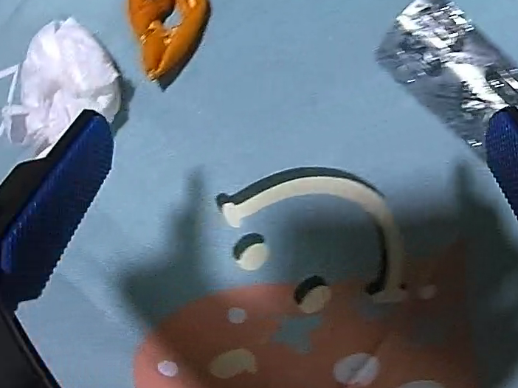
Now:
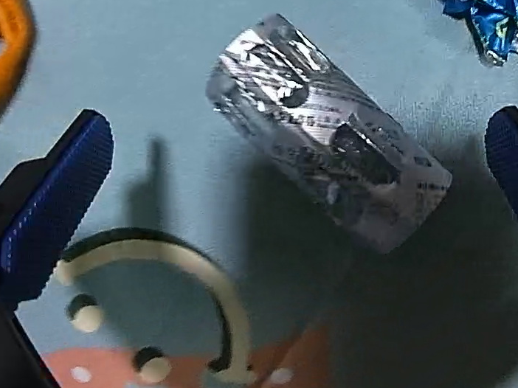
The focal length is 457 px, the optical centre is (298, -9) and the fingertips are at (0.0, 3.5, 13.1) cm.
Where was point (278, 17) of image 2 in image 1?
out of view
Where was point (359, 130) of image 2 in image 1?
[500, 71]
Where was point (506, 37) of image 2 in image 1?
out of view
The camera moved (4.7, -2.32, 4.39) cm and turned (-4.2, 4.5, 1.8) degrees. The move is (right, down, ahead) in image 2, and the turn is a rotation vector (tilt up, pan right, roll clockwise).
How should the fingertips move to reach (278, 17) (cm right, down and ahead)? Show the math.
Match in image 1: out of view, so can't triangulate
Estimated depth ~ 14.0 cm
Right of the camera = (x - centre x) * depth / focal length = (278 - 298) * 14.0 / 457 = -0.6 cm
Down from the camera = (y - centre y) * depth / focal length = (17 - (-9)) * 14.0 / 457 = 0.8 cm
Offset = (right, down, depth) - fingertips = (-0.6, 0.8, 14.0) - (0.0, 3.5, 13.1) = (-0.6, -2.7, 0.9) cm
Between the fingers? no
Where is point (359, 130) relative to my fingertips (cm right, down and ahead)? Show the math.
Match in image 1: (500, 71)
Lens distortion: significant, but it mostly cancels in the depth
With the camera's turn undone = (500, 71) rotated by (4.2, -4.5, -1.8) degrees = (459, 29)
Disparity in y = 29 - 130 = -101 px
Pixels from centre = 29 - (-9) = 38 px
Depth = (focal length * move down - pixels from centre * move ahead) / disparity = (457 * (-2.32) - 38 * 4.39) / (-101) = (-1060.24 - 166.82) / (-101) = -1227.06 / (-101) = 12.1 cm
Right of the camera ~ 1.7 cm
Down from the camera ~ 3.9 cm
Offset = (right, down, depth) - fingertips = (1.7, 3.9, 12.1) - (0.0, 3.5, 13.1) = (1.7, 0.4, -1.0) cm
Between the fingers? yes
